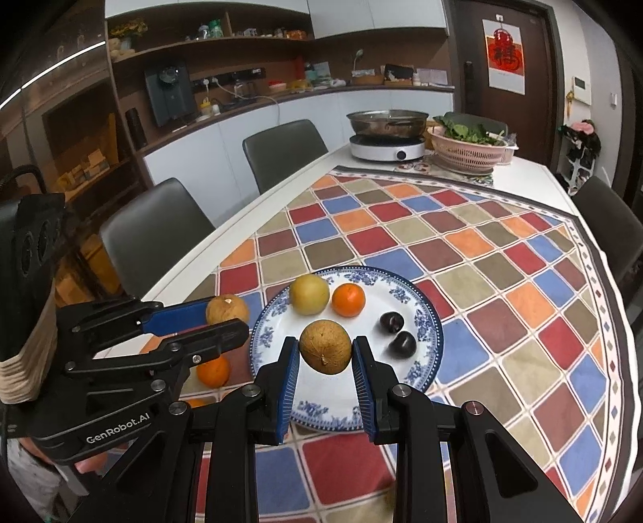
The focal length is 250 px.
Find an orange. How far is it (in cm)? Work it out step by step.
Pixel: (349, 298)
Endpoints: (331, 300), (365, 300)
Size in the image = 365 - 331 = 34 px
True size ~ 3.9 cm
Distance from the camera = focal length * true size / size in the image = 250 * 3.9 / 34 = 28.7 cm
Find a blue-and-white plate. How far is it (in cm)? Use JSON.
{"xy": [324, 404], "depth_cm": 21.7}
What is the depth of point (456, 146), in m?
0.501
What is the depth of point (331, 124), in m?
1.590
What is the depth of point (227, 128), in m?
0.937
